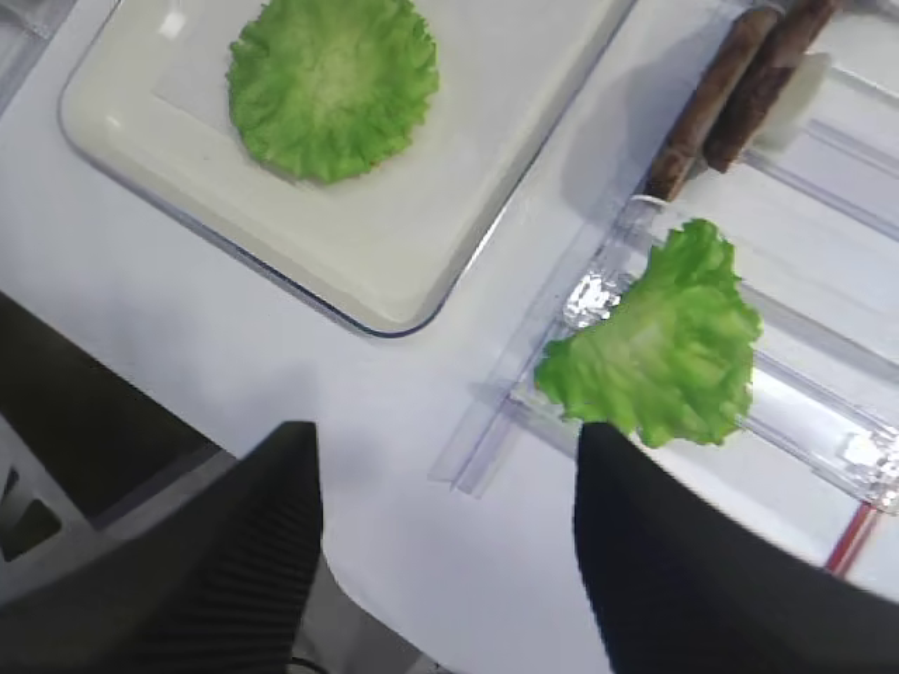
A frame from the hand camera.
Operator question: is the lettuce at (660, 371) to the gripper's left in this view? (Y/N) N
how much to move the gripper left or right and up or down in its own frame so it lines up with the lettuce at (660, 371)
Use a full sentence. To center the lettuce at (660, 371) on the tool axis, the gripper moves 8.8 cm to the right and 5.9 cm down.
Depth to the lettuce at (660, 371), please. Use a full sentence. From where the picture was taken, the lettuce at (660, 371) is about 28.7 cm away.
